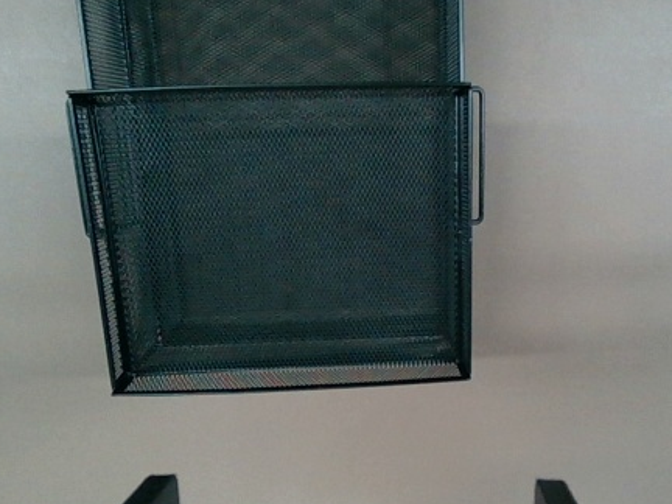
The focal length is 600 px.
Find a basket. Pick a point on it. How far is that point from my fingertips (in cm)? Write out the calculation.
Where the fingertips would meet: pixel (362, 493), depth ~ 16.4 cm
Basket: pixel (271, 125), depth ~ 49.8 cm
Ahead = object depth - fingertip depth = 49.8 - 16.4 = 33.4 cm
Right of the fingertips ~ -9.7 cm
Down from the fingertips ~ -18.3 cm
Distance = sqrt(ahead**2 + right**2 + down**2) = sqrt(33.4**2 + (-9.7)**2 + (-18.3)**2) = 39.3 cm
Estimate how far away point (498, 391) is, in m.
0.590
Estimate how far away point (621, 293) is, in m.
0.576
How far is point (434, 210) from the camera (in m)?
0.500
